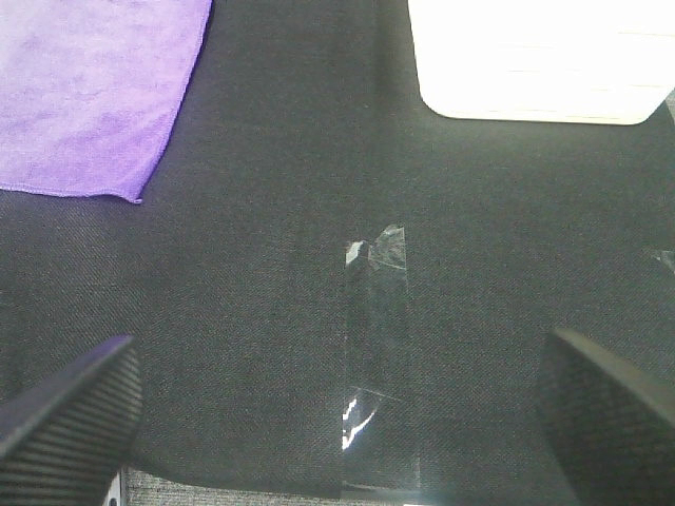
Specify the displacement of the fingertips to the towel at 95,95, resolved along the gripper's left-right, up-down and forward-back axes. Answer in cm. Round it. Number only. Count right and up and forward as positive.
(-20, 2, 38)
